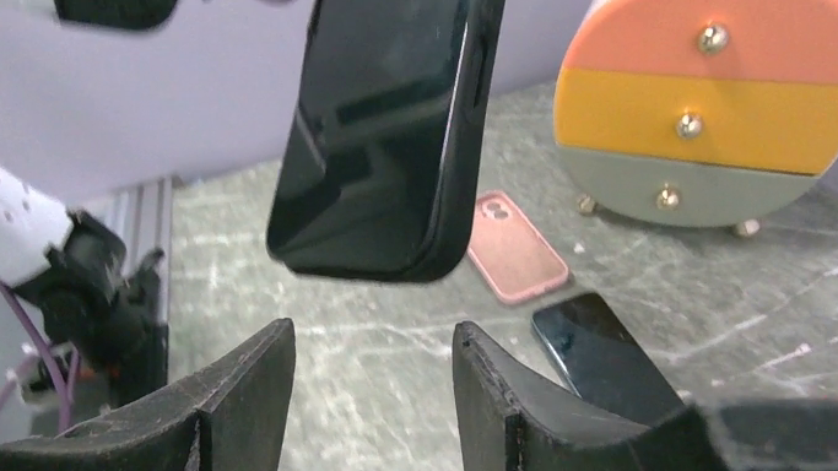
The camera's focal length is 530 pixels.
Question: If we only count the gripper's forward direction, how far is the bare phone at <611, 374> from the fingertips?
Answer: 13.5 centimetres more.

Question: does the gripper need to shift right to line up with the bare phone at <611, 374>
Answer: yes

